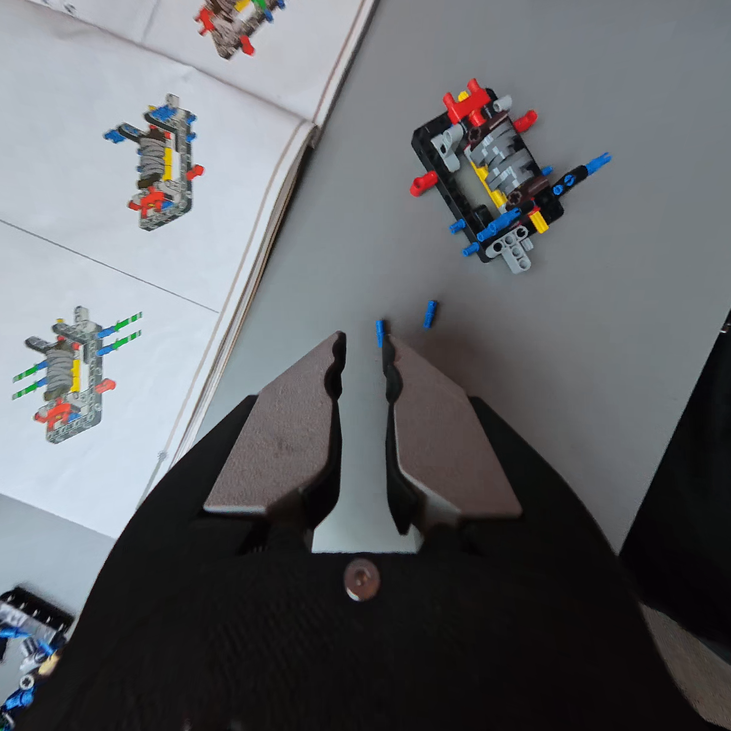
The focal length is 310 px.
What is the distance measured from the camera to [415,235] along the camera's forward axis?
0.188 meters

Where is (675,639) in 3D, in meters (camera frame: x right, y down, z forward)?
(0.915, 0.807, 0.904)

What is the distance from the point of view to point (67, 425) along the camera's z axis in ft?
0.572

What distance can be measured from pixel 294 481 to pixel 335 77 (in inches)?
9.01

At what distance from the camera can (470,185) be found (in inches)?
7.48

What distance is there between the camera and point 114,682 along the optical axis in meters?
0.040

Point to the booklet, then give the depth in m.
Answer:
(118, 237), 0.176 m

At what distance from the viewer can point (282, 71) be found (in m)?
0.183

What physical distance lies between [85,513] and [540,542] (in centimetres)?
22.8

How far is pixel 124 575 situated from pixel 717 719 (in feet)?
5.327

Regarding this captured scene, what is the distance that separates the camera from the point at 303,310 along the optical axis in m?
0.184

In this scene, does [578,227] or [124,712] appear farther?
[578,227]

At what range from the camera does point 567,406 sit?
18.8cm

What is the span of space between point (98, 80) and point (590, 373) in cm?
33.3

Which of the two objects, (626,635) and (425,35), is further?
(425,35)

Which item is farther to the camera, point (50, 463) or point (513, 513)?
point (50, 463)

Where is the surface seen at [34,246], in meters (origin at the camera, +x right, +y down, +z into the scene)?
(-0.188, -0.068, 0.175)

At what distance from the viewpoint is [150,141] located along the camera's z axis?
0.578ft
